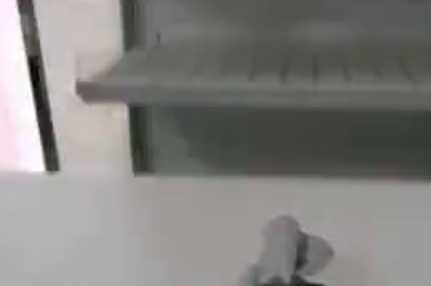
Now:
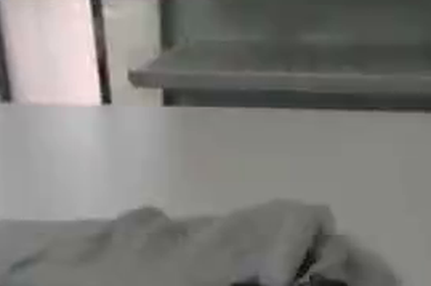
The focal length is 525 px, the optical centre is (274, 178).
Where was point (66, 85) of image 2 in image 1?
[16, 86]
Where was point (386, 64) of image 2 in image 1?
[409, 70]
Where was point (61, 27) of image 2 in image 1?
[7, 17]
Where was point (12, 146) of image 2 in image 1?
out of view
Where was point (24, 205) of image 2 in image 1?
out of view
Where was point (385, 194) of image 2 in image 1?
out of view
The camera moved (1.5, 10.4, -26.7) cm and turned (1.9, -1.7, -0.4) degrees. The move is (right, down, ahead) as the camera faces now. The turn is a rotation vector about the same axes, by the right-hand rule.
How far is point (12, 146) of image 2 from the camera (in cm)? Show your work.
Match in image 1: out of view, so can't triangulate
Estimated depth ≈ 50.3 cm
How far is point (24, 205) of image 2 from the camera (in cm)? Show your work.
Match in image 1: out of view, so can't triangulate
Estimated depth ≈ 38.3 cm
